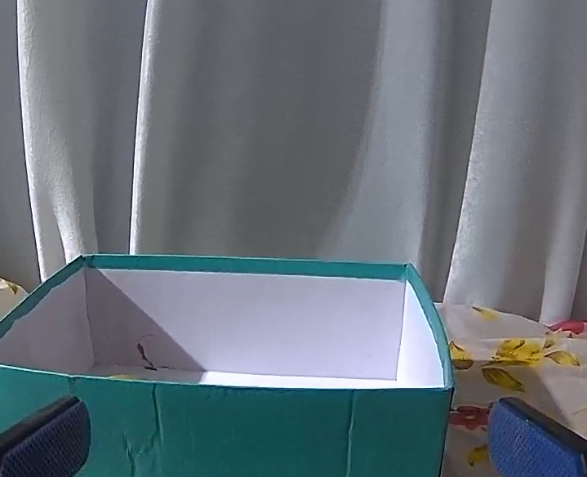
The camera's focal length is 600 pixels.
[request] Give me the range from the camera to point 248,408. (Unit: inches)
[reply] 12 inches
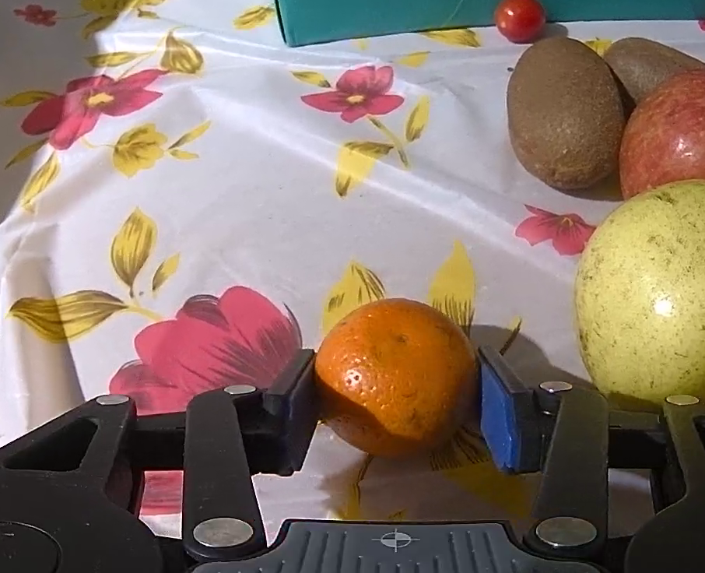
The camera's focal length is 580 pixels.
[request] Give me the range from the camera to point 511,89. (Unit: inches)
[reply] 8 inches
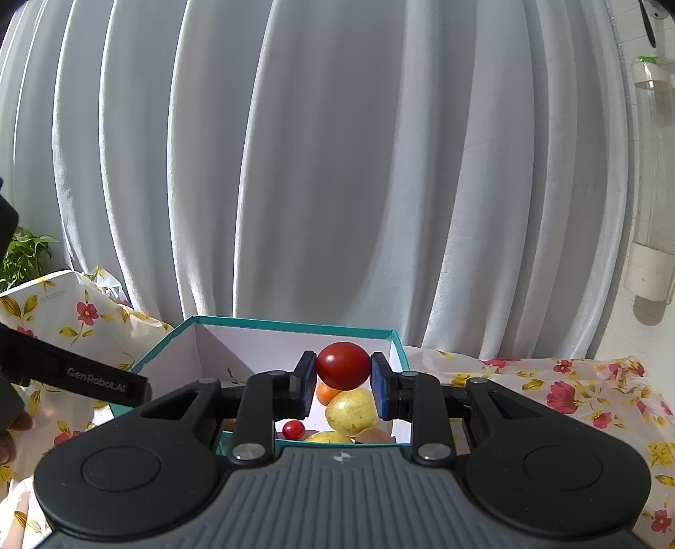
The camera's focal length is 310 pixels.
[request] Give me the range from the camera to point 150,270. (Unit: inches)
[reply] 21 inches
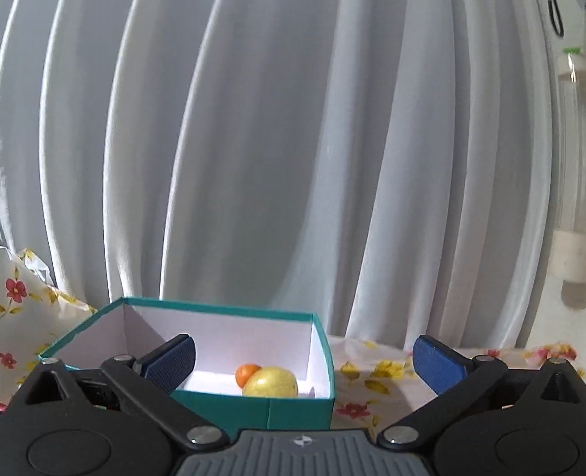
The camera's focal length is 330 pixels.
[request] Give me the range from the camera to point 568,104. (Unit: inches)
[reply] 18 inches
